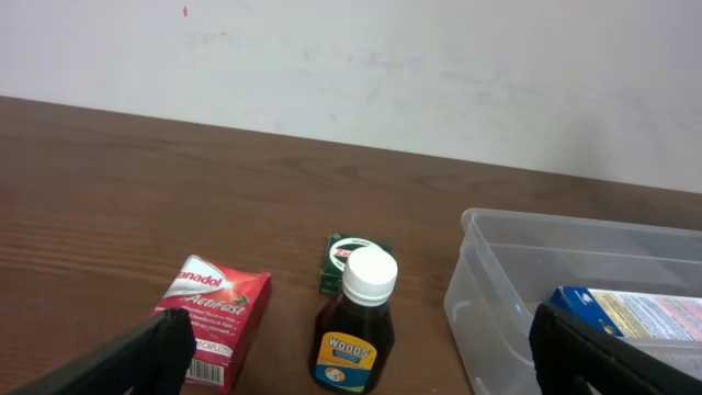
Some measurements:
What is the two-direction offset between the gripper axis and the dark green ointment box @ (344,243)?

left 0.3 inches / down 4.7 inches

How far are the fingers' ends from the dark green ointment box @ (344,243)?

9.8 inches

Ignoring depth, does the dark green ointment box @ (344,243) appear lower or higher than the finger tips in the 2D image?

higher

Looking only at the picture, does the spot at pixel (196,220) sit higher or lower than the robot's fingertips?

higher

